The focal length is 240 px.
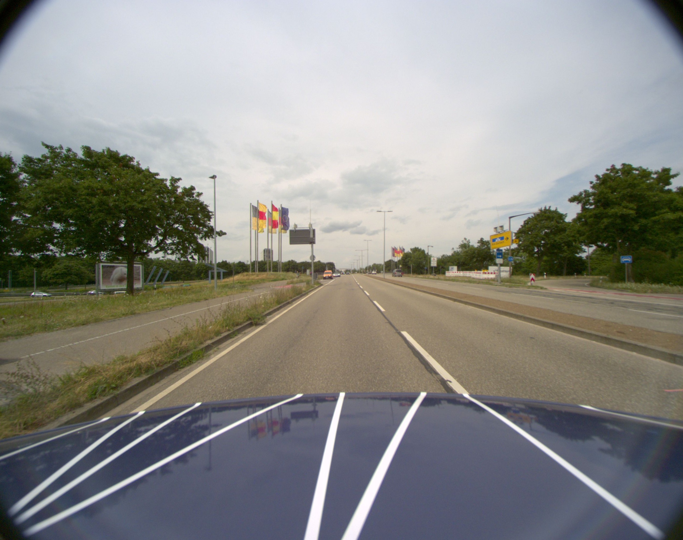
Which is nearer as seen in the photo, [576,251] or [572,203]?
[572,203]

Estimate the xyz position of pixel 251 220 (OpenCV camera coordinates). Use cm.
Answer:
(-2436, -1389, 6401)

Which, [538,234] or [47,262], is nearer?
[47,262]

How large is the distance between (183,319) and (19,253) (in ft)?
85.6

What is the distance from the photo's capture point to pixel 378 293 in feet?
53.1

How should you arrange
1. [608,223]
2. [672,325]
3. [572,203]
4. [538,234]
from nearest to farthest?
[672,325] → [608,223] → [572,203] → [538,234]

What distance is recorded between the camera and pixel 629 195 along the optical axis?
21201 mm

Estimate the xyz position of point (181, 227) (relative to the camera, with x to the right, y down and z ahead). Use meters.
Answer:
(-17.83, -4.94, 26.43)

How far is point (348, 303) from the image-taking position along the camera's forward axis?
39.0ft

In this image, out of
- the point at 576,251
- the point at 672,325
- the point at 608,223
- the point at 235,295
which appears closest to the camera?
the point at 672,325

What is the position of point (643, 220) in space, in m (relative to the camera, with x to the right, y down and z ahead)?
(27.01, -4.71, 21.52)

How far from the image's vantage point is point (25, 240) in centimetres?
1822

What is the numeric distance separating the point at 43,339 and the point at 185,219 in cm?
2085

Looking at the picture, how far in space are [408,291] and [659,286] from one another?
822 inches

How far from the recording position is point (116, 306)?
10790 mm

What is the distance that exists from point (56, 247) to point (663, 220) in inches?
2022

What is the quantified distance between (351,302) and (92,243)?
1940 centimetres

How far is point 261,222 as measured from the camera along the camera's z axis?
61720mm

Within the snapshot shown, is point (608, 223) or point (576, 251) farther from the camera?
point (576, 251)

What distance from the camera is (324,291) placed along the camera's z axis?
19182 millimetres

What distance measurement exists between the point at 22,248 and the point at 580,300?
128 feet

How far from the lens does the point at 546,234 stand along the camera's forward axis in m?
45.5

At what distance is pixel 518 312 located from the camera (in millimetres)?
7475
